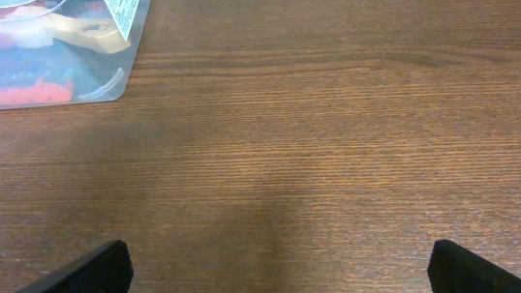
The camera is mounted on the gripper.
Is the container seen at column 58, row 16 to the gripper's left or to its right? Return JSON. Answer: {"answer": "left"}
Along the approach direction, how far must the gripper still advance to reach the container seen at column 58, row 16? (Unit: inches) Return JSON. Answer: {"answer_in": 4.6}
